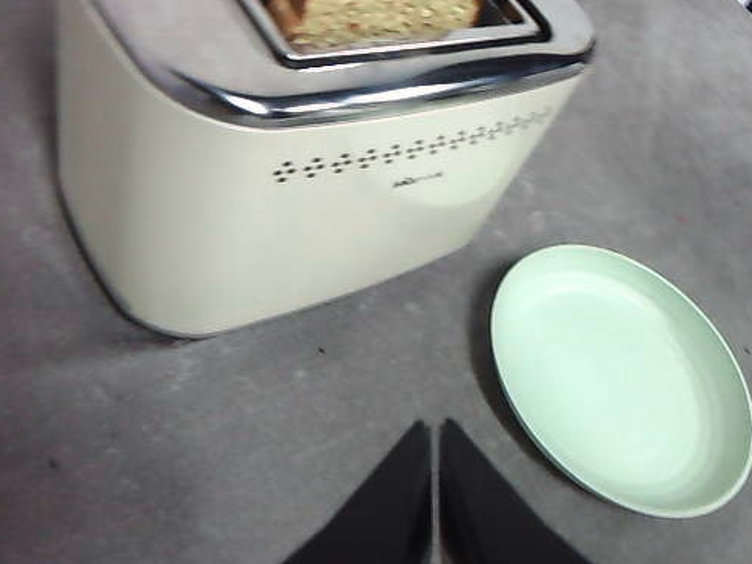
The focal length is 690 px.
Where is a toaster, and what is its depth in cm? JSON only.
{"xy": [251, 178], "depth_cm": 28.0}
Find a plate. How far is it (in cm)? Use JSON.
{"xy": [619, 377], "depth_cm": 49.0}
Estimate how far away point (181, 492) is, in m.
0.342
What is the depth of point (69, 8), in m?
0.290
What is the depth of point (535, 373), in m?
0.462
